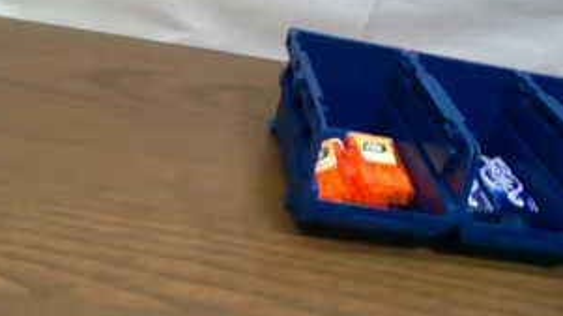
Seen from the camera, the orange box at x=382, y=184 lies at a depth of 39.8 cm.
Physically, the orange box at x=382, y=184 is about 5.3 cm in length.
